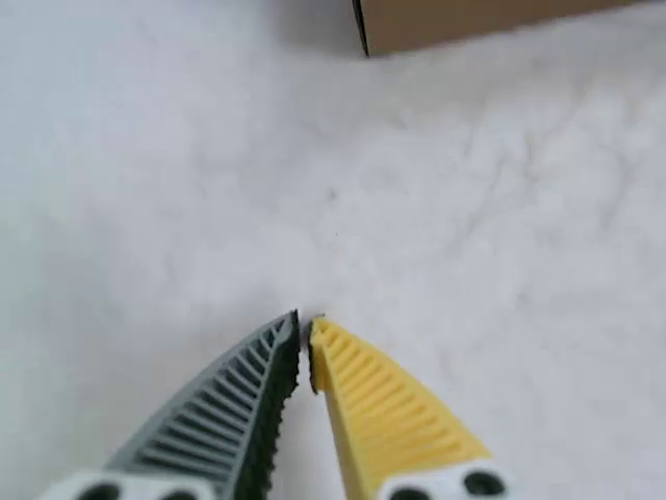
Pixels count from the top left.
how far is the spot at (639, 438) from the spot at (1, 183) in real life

0.268 m

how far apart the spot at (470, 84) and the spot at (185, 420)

0.162 m

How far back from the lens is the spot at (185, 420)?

0.093 m

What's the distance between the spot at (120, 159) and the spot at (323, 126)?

0.092 m

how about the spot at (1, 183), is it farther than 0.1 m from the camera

yes

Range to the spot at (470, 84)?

0.189 m

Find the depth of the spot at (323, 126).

0.195 m

